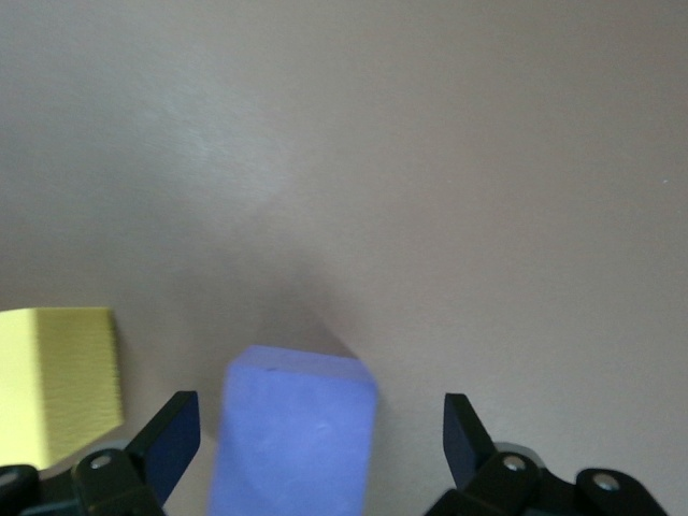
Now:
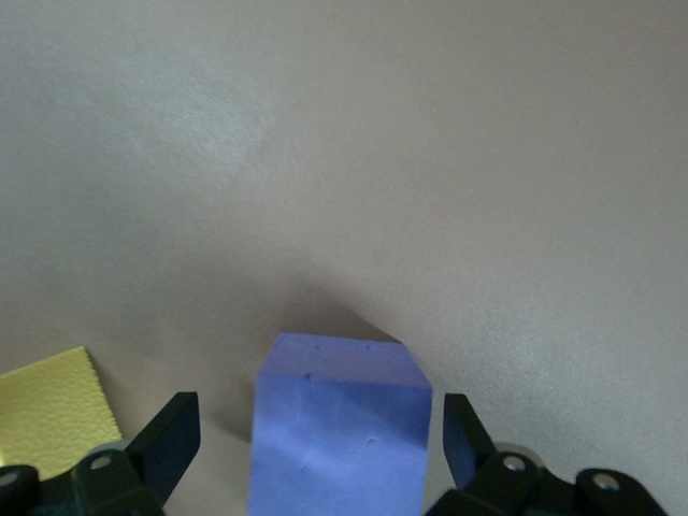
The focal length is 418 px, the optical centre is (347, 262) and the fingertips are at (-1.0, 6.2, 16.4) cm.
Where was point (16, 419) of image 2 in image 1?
[42, 351]
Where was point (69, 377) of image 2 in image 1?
[91, 330]
